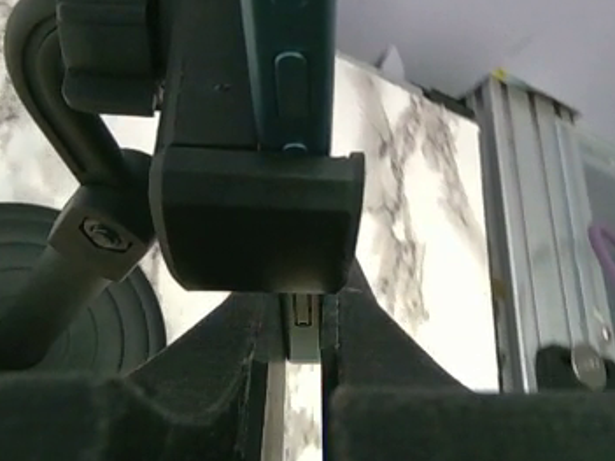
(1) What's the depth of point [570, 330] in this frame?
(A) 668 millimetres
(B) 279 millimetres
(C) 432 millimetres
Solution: C
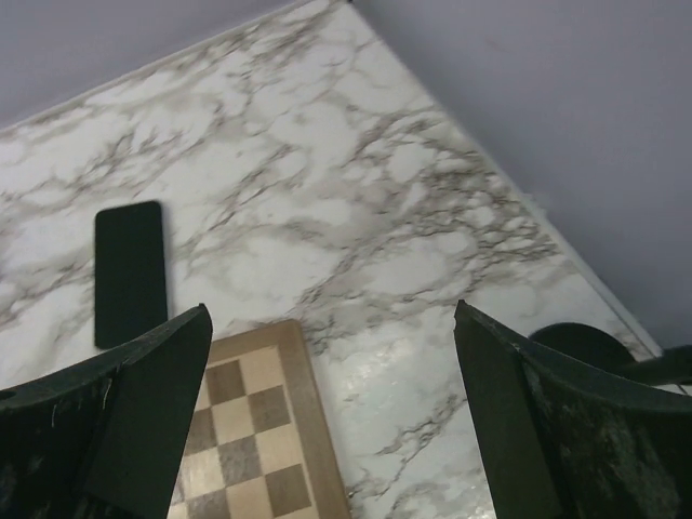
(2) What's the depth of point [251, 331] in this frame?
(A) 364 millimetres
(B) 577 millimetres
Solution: A
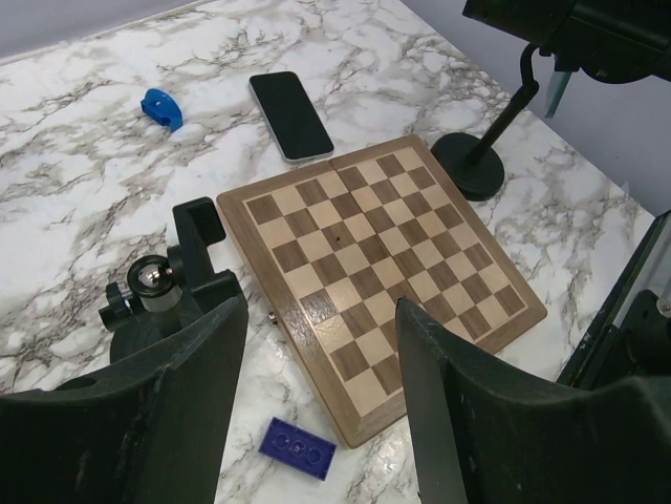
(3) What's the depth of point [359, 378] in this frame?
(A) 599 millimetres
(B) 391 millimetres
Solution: B
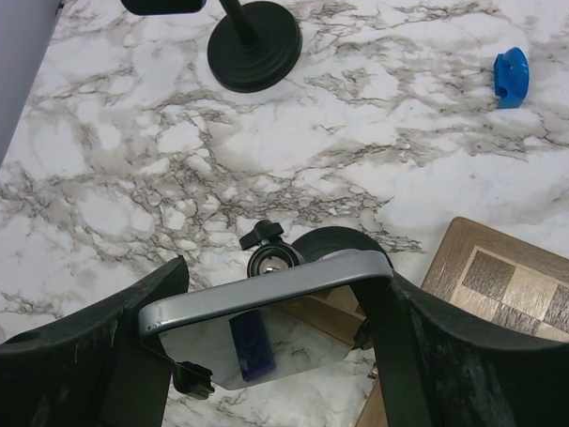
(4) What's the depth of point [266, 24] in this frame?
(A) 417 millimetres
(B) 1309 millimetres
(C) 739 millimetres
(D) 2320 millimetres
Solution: A
